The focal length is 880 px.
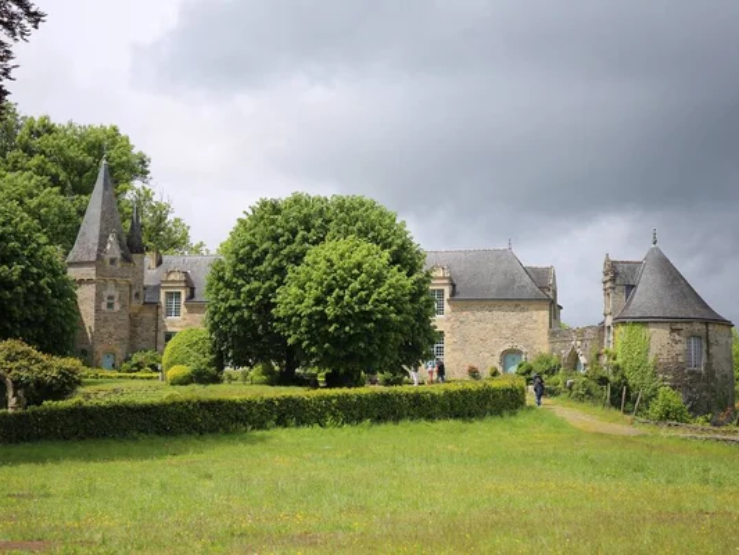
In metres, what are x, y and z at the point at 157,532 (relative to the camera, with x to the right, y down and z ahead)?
(-2.85, 3.41, 11.89)

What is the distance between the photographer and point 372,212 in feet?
131

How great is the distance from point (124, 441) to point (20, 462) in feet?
12.3

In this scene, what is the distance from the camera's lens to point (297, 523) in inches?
496

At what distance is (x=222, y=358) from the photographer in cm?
4259

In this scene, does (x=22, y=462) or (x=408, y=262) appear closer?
(x=22, y=462)

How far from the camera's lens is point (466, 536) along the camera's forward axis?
1137 cm

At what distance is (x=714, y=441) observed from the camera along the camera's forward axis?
1079 inches

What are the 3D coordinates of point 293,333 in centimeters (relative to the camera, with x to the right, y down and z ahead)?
(-307, 227, 3566)

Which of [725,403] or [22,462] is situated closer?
[22,462]

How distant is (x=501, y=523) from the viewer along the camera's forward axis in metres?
12.2

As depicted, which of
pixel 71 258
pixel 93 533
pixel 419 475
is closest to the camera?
pixel 93 533

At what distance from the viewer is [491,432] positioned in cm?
2894

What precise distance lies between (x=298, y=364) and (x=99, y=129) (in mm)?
26922

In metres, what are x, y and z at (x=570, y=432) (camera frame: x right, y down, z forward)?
(6.67, 5.13, 29.24)

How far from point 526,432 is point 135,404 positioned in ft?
41.1

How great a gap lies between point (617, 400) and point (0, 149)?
135ft

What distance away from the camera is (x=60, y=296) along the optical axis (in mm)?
37344

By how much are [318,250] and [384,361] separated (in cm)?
535

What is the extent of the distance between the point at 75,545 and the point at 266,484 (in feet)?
19.0

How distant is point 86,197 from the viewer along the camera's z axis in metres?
55.9

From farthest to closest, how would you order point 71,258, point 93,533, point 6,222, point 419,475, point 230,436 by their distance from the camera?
point 71,258
point 6,222
point 230,436
point 419,475
point 93,533

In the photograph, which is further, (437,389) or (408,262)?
(408,262)
